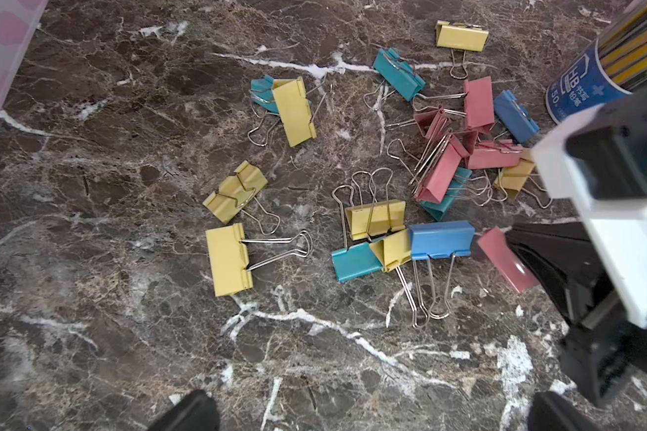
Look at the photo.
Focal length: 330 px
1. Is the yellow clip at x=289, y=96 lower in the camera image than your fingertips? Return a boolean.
False
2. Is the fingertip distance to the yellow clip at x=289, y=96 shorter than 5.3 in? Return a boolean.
False
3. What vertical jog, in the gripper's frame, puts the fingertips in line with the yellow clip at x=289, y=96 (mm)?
50 mm up
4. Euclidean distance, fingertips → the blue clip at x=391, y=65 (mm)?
304 mm
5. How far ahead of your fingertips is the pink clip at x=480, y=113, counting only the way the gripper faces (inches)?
10.8 in
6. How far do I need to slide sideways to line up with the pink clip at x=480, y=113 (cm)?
10.7 cm right
